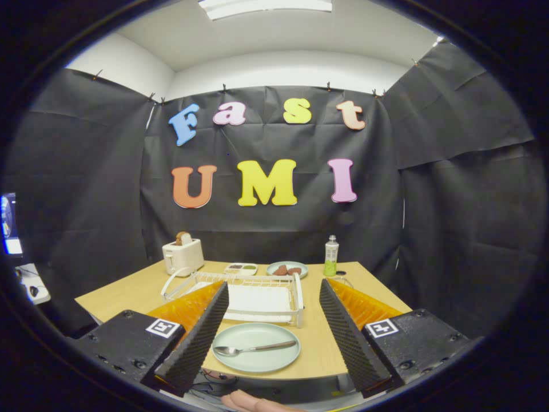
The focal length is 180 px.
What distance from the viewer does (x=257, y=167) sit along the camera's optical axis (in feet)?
3.579

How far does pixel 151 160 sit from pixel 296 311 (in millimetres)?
1340

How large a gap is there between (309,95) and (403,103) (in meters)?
0.680

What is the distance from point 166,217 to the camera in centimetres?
106.7

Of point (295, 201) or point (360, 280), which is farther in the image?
point (295, 201)

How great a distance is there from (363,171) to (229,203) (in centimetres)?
86.4

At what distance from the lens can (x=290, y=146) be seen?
109.1 centimetres

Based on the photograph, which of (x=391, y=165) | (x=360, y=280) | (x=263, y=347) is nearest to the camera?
(x=263, y=347)

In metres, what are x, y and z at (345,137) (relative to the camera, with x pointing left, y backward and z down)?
(-0.467, -1.077, -0.522)

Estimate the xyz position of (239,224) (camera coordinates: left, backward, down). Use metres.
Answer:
(0.205, -1.077, 0.126)

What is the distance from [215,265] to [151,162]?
36.57 inches

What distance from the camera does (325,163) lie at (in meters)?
1.084

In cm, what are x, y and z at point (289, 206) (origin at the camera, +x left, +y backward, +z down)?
(-8.5, -108.0, 0.2)

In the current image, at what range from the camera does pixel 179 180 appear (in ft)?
3.542

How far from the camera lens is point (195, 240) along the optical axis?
2.912ft

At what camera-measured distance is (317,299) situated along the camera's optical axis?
540mm

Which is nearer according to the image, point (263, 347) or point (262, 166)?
point (263, 347)

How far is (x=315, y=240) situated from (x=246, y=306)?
67.8 cm

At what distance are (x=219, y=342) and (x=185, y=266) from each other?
506 mm

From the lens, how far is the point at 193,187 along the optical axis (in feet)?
3.547

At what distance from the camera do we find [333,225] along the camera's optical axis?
1065 mm

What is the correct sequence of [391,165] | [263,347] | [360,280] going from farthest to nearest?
1. [391,165]
2. [360,280]
3. [263,347]

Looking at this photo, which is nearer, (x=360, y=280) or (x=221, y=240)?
(x=360, y=280)
